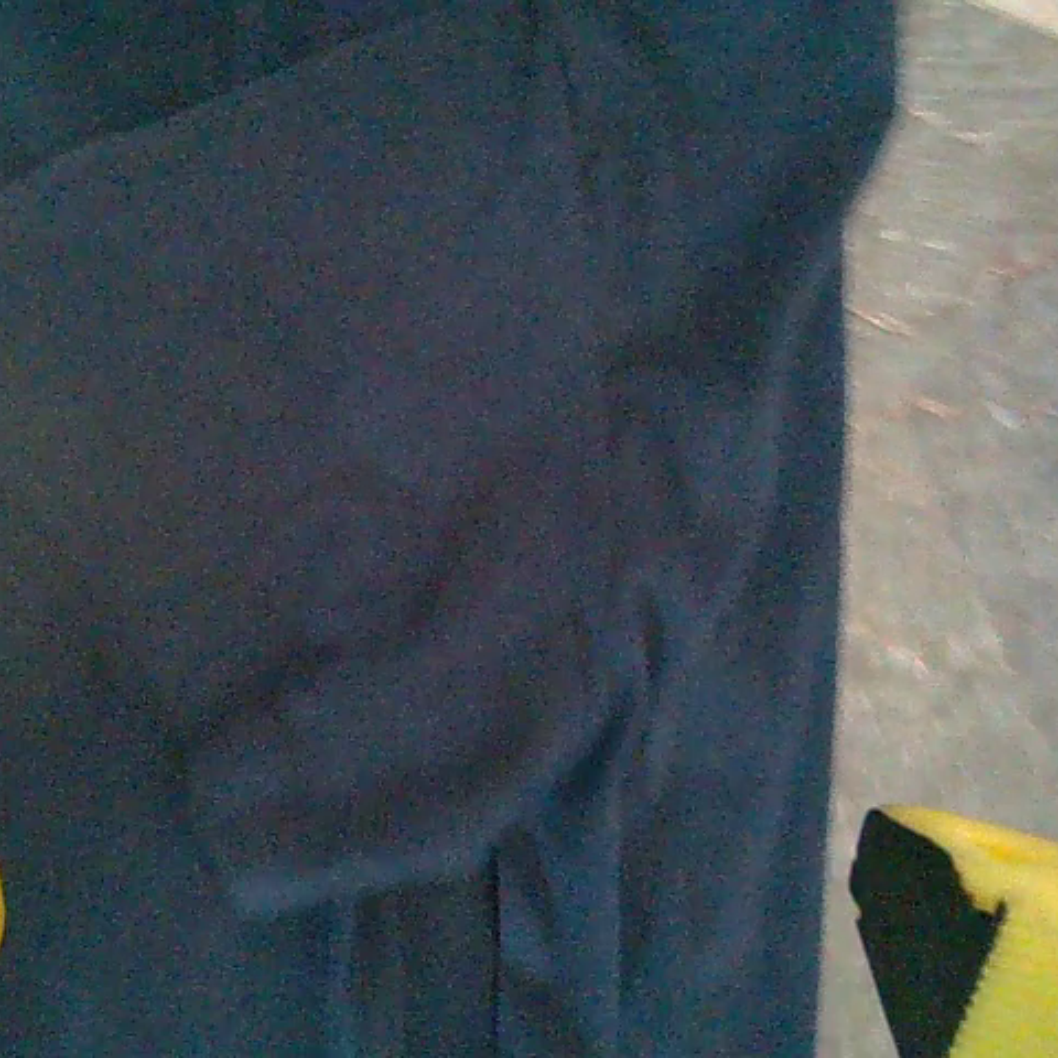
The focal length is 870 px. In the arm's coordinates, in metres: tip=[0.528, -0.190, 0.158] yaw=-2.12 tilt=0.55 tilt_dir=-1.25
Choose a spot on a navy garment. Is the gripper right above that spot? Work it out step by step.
Navy garment: at (389, 391)
Where the gripper would land: (231, 654)
Offset right in the image ≈ 0.042 m
Offset up in the image ≈ 0.066 m
Image right, in the arm's axes = (cos(yaw), sin(yaw)) = (cos(-2.12), sin(-2.12)) = (-0.522, -0.853)
Image up, in the arm's axes = (-sin(yaw), cos(yaw)) = (0.853, -0.522)
Move = offset right × image right + offset up × image up = 0.042 × (-0.522, -0.853) + 0.066 × (0.853, -0.522) = (0.034, -0.070) m
New position = tip + move = (0.528, -0.190) + (0.034, -0.070) = (0.562, -0.260) m
Distance to move = √(0.034² + (-0.070)²) = 0.078 m
Lined up (within 0.02 m)? 0.078 ≥ 0.02, so no
